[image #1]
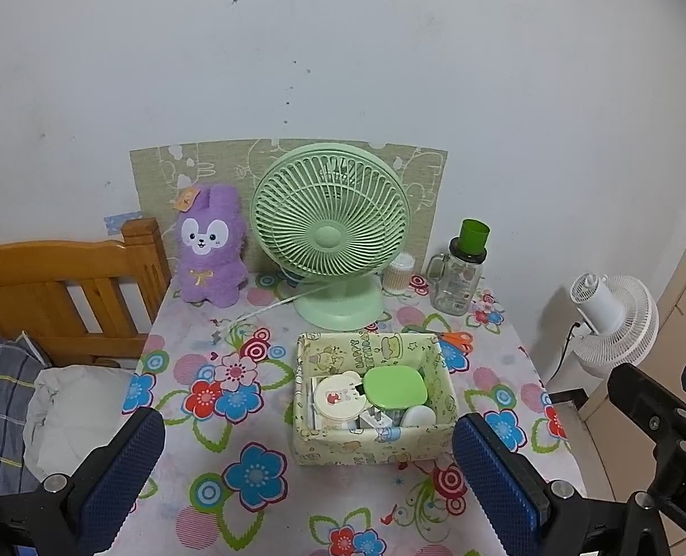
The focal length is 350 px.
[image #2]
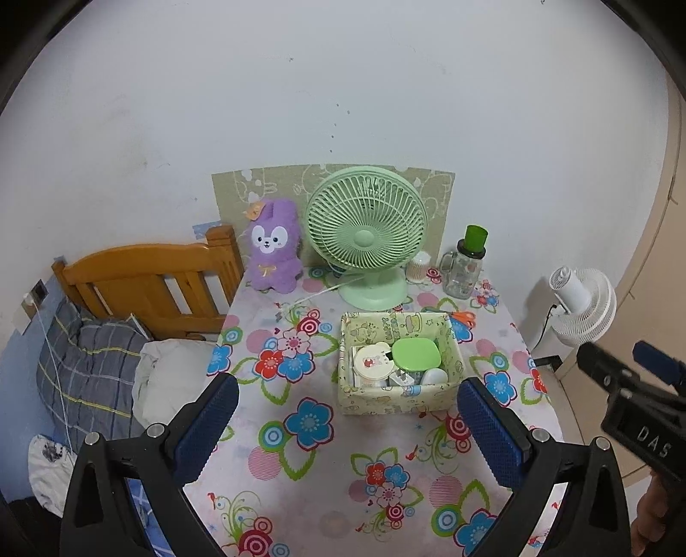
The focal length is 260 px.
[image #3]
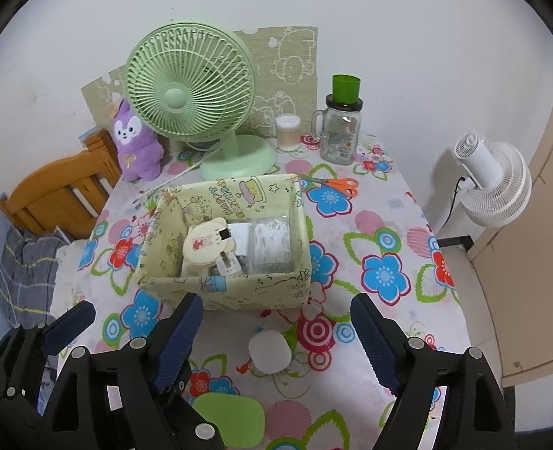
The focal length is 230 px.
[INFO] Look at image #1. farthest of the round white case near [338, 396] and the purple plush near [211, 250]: The purple plush
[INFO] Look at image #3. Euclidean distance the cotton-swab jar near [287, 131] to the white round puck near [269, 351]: 41.7 cm
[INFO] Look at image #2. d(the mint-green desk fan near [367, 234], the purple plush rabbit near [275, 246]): 25.0 cm
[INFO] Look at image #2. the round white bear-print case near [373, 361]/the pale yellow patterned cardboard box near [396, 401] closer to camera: The pale yellow patterned cardboard box
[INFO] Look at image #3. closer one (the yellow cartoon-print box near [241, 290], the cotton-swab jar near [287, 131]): The yellow cartoon-print box
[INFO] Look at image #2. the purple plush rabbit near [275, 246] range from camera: 57.9 cm
